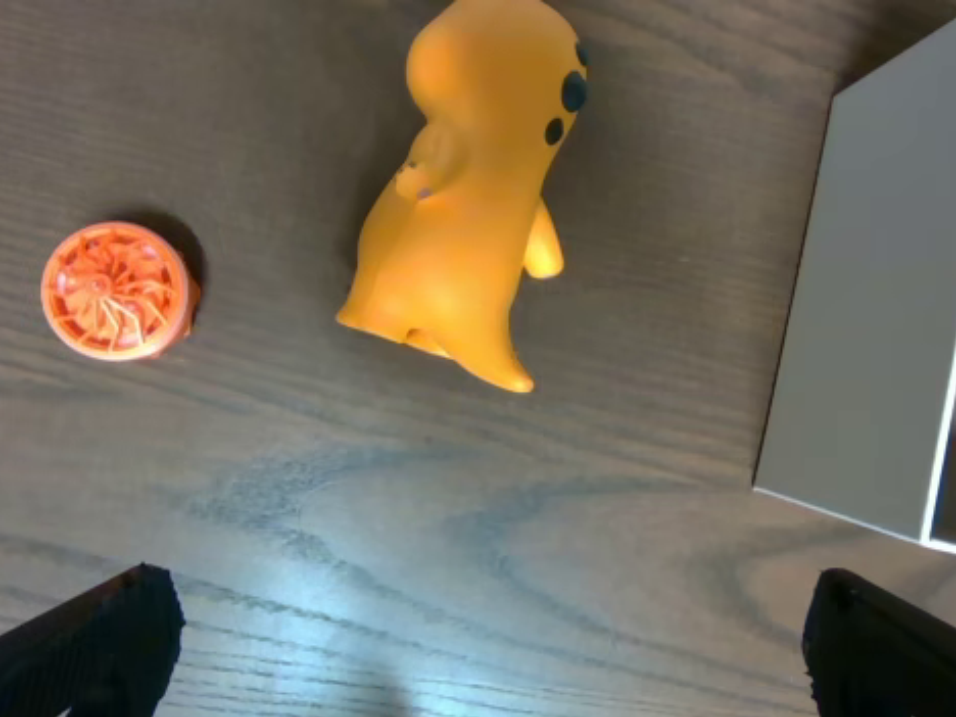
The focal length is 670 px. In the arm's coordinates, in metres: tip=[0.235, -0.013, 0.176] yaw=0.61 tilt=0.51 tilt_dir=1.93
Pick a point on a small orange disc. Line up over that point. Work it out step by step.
Small orange disc: at (117, 282)
Spot straight below the gripper: (422, 461)
Offset right in the picture ≈ -0.115 m
Offset up in the picture ≈ 0.069 m
Picture right, in the arm's axes = (cos(yaw), sin(yaw)) = (cos(0.61), sin(0.61)) = (0.820, 0.573)
Picture up, in the arm's axes = (-sin(yaw), cos(yaw)) = (-0.573, 0.820)
Move = offset right × picture right + offset up × picture up = -0.115 × (0.820, 0.573) + 0.069 × (-0.573, 0.820) = (-0.134, -0.009) m
New position = tip + move = (0.235, -0.013) + (-0.134, -0.009) = (0.101, -0.022) m
Length of the move = √((-0.134)² + (-0.009)²) = 0.134 m
Lined up before moving (within 0.02 m)? 0.134 ≥ 0.02, so no
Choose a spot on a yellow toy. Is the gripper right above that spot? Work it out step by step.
Yellow toy: at (458, 231)
Spot straight below the gripper: (422, 461)
Offset right in the picture ≈ 0.008 m
Offset up in the picture ≈ 0.083 m
Picture right, in the arm's axes = (cos(yaw), sin(yaw)) = (cos(0.61), sin(0.61)) = (0.820, 0.573)
Picture up, in the arm's axes = (-sin(yaw), cos(yaw)) = (-0.573, 0.820)
Move = offset right × picture right + offset up × picture up = 0.008 × (0.820, 0.573) + 0.083 × (-0.573, 0.820) = (-0.041, 0.073) m
New position = tip + move = (0.235, -0.013) + (-0.041, 0.073) = (0.194, 0.060) m
Length of the move = √((-0.041)² + 0.073²) = 0.084 m
Lined up (within 0.02 m)? 0.084 ≥ 0.02, so no
